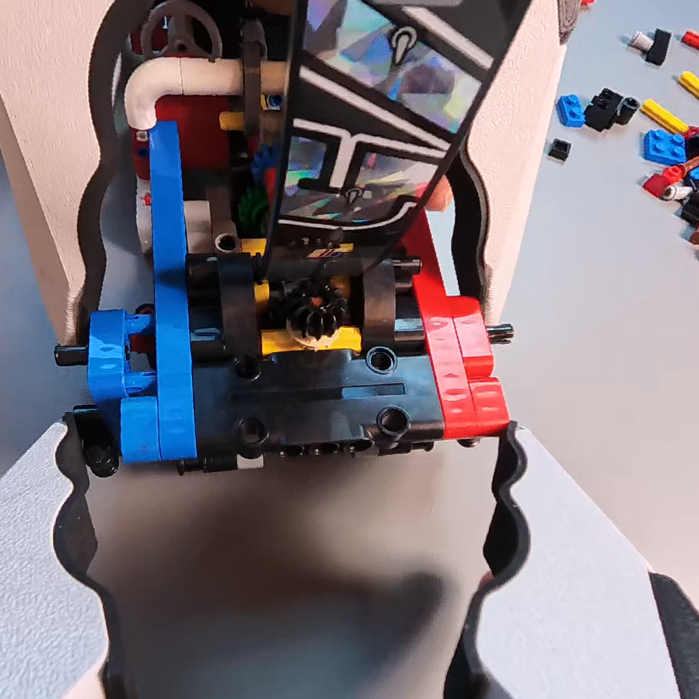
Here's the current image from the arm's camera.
Depth estimate for the surface at <530, 158>, please. Tell me briefly. Looks like 13.6 cm.
which is deeper the surface at <592, 56> or the surface at <65, 570>
Answer in a sentence. The surface at <592, 56> is deeper.
Tell me the depth offset from the surface at <48, 614> to the surface at <526, 293>. Answer in a sentence. The surface at <526, 293> is farther by 15.3 cm.
Next, the distance between the surface at <271, 289> and the surface at <48, 614>. Tell me briefly. Roughly 8.9 cm.
What is the depth value of the surface at <271, 289>? Tell me briefly. Roughly 13.7 cm from the viewpoint.
Estimate the distance that separates the surface at <526, 293> and the surface at <592, 56>. Tell me briefly. Around 15.7 cm.
For this image, determine the depth of the surface at <108, 601>. Answer in a sentence. I'd say 7.1 cm.
